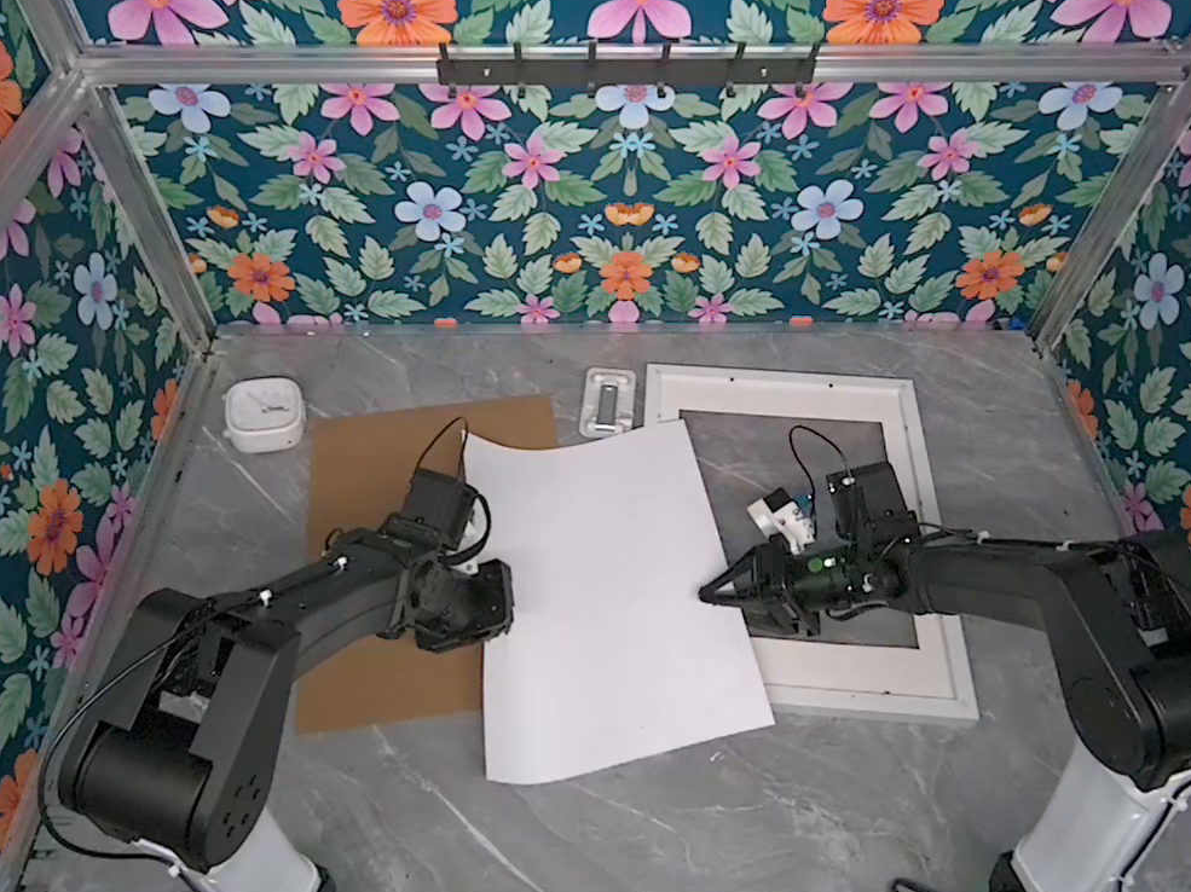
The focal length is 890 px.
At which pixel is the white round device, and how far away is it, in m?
(260, 413), 1.094 m
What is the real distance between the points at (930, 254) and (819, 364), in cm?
20.3
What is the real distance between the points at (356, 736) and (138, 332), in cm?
59.4
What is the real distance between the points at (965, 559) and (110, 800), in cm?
57.7
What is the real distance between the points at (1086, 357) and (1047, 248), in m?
0.156
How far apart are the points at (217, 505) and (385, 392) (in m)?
0.246
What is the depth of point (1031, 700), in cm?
90.6
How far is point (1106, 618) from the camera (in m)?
0.517
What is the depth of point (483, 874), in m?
0.802
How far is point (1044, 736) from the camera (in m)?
0.880
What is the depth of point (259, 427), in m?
1.070
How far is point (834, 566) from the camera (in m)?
0.834
